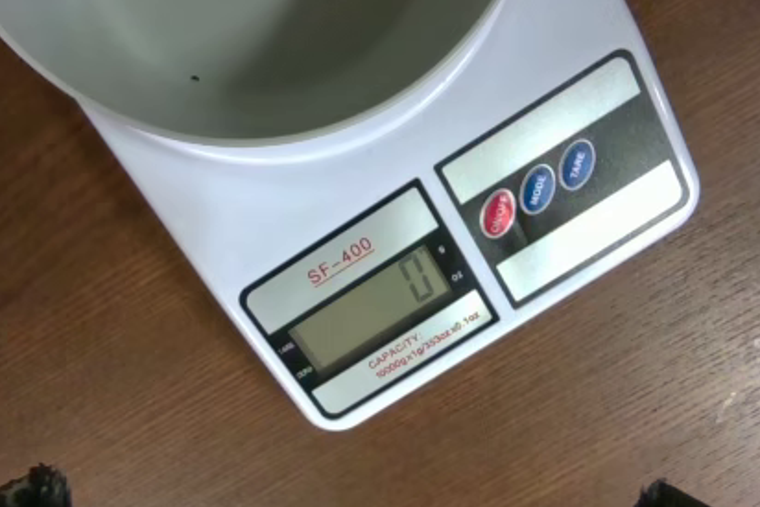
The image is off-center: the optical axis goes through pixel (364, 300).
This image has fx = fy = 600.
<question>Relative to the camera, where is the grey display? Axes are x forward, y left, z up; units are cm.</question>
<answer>(19.5, -1.5, 0.4)</answer>
